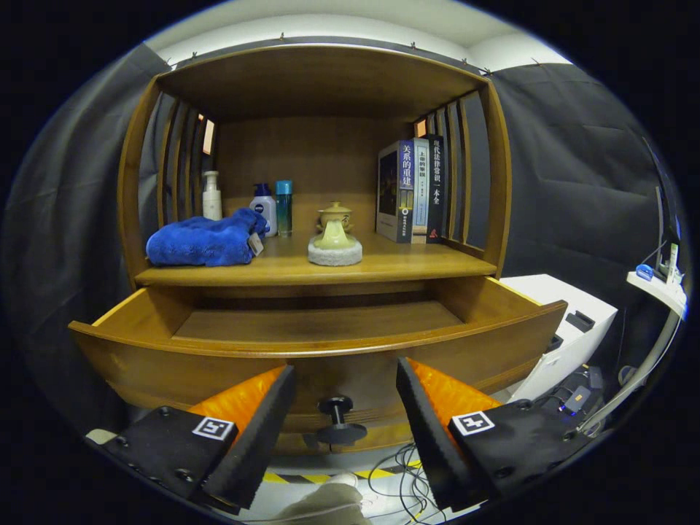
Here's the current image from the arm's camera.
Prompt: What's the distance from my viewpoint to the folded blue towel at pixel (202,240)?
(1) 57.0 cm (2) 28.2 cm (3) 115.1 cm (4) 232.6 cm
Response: (2)

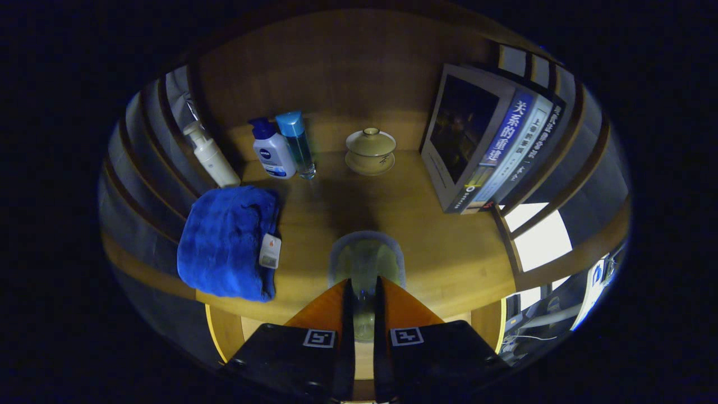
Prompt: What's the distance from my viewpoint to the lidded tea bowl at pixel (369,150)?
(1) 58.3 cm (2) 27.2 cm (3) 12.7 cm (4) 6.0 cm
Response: (2)

